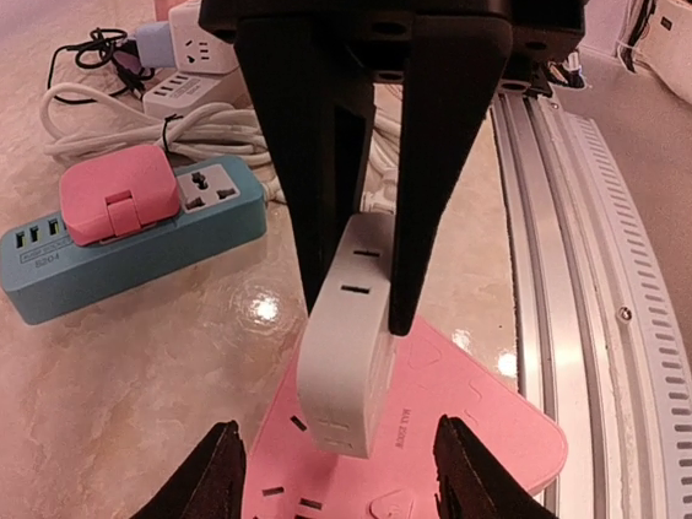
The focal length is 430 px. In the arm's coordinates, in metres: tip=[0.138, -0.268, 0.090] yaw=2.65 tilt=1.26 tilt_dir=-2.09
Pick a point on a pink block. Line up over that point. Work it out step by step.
Pink block: at (438, 380)
Spot straight below the gripper: (337, 442)
Error right in the picture ≈ 0.043 m
Error up in the picture ≈ 0.038 m
Picture right, in the arm's axes = (cos(yaw), sin(yaw)) = (cos(2.65), sin(2.65)) = (-0.882, 0.472)
Picture up, in the arm's axes = (-sin(yaw), cos(yaw)) = (-0.472, -0.882)
Move = error right × picture right + error up × picture up = 0.043 × (-0.882, 0.472) + 0.038 × (-0.472, -0.882) = (-0.056, -0.013) m
Goal = tip + move = (0.138, -0.268) + (-0.056, -0.013) = (0.082, -0.281) m
Length of the move = √((-0.056)² + (-0.013)²) = 0.057 m
Lined up to begin with (within 0.02 m)? 0.057 ≥ 0.02, so no
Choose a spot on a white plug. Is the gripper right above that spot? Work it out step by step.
White plug: at (199, 52)
Spot straight below the gripper: (337, 442)
Error right in the picture ≈ -0.105 m
Error up in the picture ≈ 0.300 m
Picture right, in the arm's axes = (cos(yaw), sin(yaw)) = (cos(2.65), sin(2.65)) = (-0.882, 0.472)
Picture up, in the arm's axes = (-sin(yaw), cos(yaw)) = (-0.472, -0.882)
Move = error right × picture right + error up × picture up = -0.105 × (-0.882, 0.472) + 0.300 × (-0.472, -0.882) = (-0.049, -0.314) m
Goal = tip + move = (0.138, -0.268) + (-0.049, -0.314) = (0.089, -0.582) m
Length of the move = √((-0.049)² + (-0.314)²) = 0.318 m
Lined up (within 0.02 m)? 0.318 ≥ 0.02, so no
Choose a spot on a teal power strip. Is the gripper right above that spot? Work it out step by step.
Teal power strip: at (52, 276)
Spot straight below the gripper: (337, 442)
Error right in the picture ≈ -0.137 m
Error up in the picture ≈ 0.085 m
Picture right, in the arm's axes = (cos(yaw), sin(yaw)) = (cos(2.65), sin(2.65)) = (-0.882, 0.472)
Picture up, in the arm's axes = (-sin(yaw), cos(yaw)) = (-0.472, -0.882)
Move = error right × picture right + error up × picture up = -0.137 × (-0.882, 0.472) + 0.085 × (-0.472, -0.882) = (0.081, -0.140) m
Goal = tip + move = (0.138, -0.268) + (0.081, -0.140) = (0.219, -0.408) m
Length of the move = √(0.081² + (-0.140)²) = 0.162 m
Lined up (within 0.02 m)? 0.162 ≥ 0.02, so no
